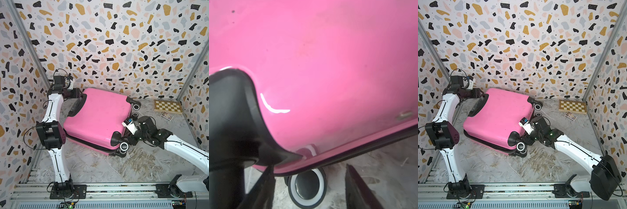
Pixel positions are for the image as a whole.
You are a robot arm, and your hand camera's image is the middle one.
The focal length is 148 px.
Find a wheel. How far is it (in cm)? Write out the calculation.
Pixel: (306, 188)
Opposite edges: (289, 195), (327, 184)
Size in the image = √((327 − 289)² + (195 − 184)²) = 40 px
Real size ≈ 6.1 cm
Depth = focal length × real size / size in the image = 148 × 6.1 / 40 = 22.6 cm
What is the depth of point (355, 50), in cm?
8.0
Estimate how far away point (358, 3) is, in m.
0.085
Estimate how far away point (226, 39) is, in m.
0.091
